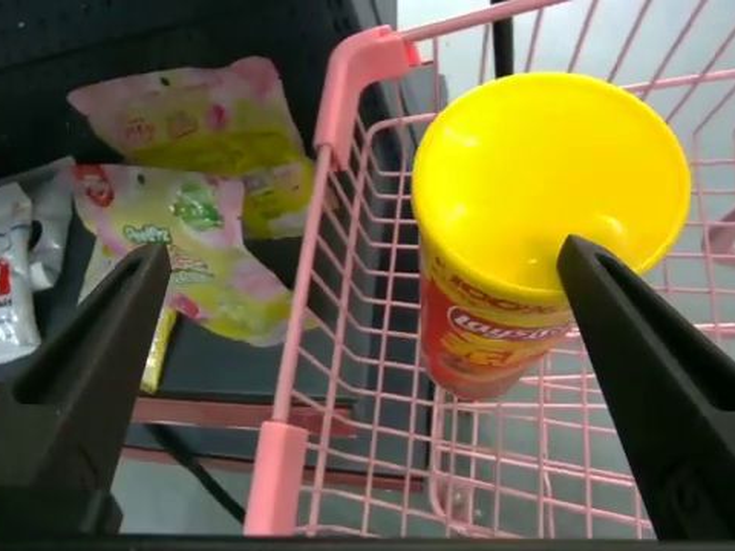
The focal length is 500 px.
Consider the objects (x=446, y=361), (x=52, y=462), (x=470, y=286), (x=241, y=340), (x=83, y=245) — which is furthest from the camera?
(x=83, y=245)

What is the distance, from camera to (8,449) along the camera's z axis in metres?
0.065

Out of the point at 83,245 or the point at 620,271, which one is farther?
the point at 83,245

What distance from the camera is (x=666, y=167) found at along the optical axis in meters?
0.134

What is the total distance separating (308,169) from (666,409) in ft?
1.192

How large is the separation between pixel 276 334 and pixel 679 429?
15.21 inches

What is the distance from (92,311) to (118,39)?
0.445 metres

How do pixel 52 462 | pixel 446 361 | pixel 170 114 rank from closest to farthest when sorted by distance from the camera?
1. pixel 52 462
2. pixel 446 361
3. pixel 170 114

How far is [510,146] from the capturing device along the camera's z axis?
0.447 feet

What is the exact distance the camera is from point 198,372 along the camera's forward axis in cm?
48.0

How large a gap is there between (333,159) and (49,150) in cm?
49.4

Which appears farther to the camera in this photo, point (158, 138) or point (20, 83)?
point (20, 83)

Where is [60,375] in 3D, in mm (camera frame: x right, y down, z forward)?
(-51, 17, 80)

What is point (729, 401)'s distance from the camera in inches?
3.34

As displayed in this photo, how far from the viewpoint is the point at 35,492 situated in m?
0.061

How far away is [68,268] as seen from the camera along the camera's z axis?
56.9 centimetres

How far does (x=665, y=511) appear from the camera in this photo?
8.7 cm

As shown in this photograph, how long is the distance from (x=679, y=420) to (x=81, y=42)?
1.730ft

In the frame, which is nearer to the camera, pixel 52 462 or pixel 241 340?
pixel 52 462

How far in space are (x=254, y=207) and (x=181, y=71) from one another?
5.50 inches

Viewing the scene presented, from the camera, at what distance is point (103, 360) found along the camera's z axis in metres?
0.083

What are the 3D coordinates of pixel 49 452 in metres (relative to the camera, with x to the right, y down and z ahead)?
(-0.044, 0.025, 0.066)

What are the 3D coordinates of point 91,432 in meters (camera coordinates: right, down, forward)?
(-0.045, 0.026, 0.078)
